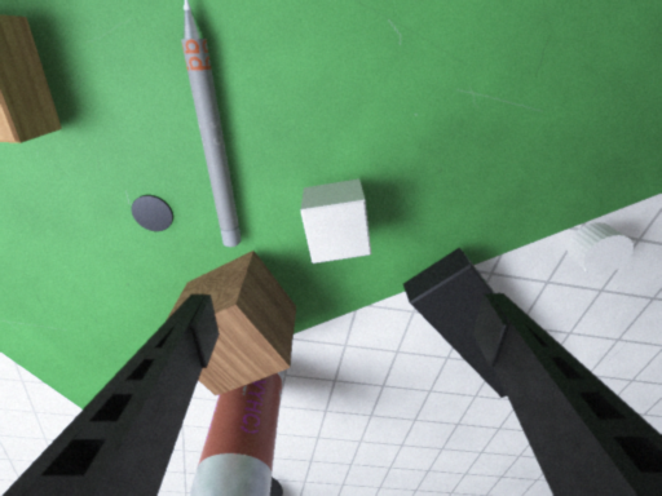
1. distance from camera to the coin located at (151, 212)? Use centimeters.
19.3
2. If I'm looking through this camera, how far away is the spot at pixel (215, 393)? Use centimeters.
19.9
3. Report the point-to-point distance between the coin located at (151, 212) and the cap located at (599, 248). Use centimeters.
25.2
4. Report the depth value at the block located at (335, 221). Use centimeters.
16.6
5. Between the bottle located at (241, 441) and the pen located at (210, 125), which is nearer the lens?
pen
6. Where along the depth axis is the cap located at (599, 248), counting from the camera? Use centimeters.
19.6
